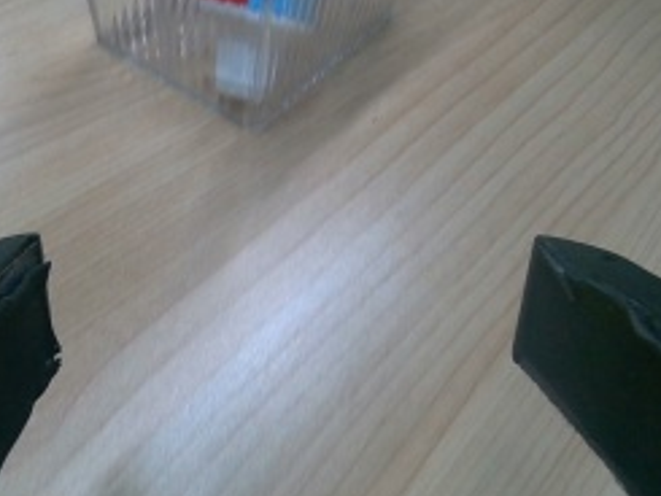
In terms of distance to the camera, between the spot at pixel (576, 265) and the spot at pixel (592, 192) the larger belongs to the spot at pixel (592, 192).
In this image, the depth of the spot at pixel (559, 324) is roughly 92 mm.
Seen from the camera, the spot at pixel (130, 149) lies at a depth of 190 mm.
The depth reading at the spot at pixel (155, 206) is 178 mm.
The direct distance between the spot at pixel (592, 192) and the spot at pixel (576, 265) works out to 134 mm.
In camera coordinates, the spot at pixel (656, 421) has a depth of 77 mm.
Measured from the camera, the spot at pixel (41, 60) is 209 mm away.
